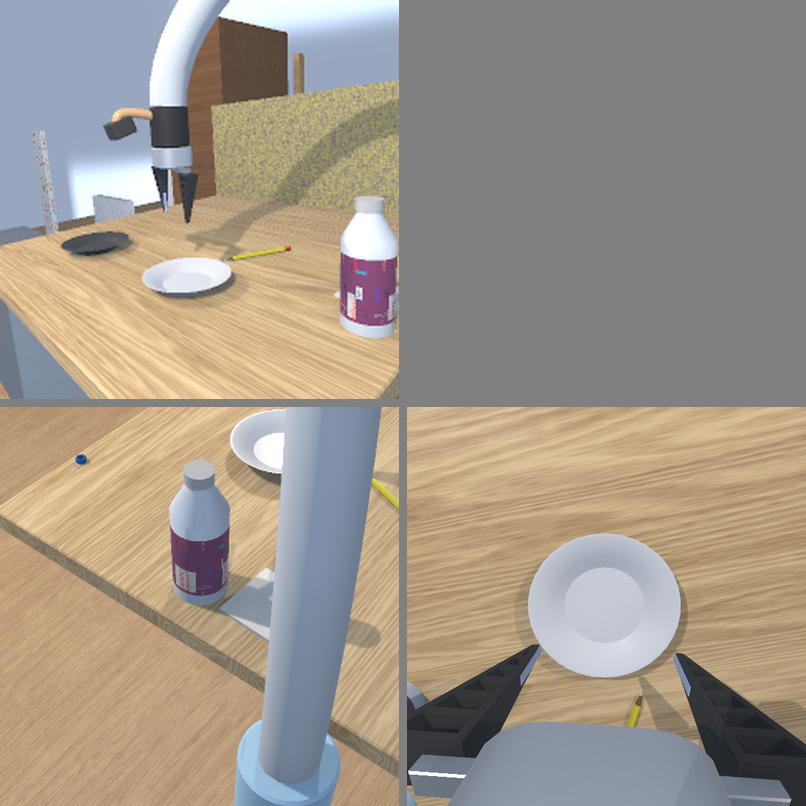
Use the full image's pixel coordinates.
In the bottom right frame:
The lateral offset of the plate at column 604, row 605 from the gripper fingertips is 0.7 centimeters to the left.
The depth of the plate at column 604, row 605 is 25.2 centimeters.
